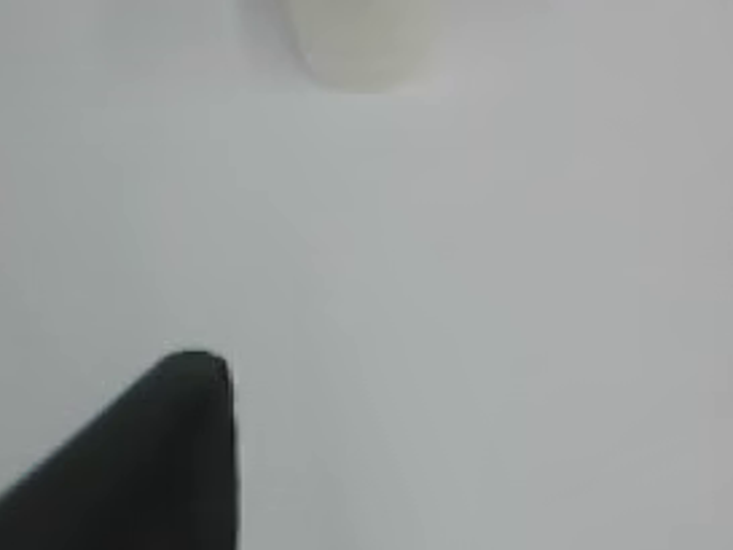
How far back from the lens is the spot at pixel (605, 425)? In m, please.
0.427
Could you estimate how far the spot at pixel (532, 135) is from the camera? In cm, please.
50.1
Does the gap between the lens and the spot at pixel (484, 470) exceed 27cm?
Yes.
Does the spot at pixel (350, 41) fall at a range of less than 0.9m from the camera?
Yes.
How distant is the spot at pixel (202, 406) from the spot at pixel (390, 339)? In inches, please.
13.4
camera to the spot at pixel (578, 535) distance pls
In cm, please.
40.7
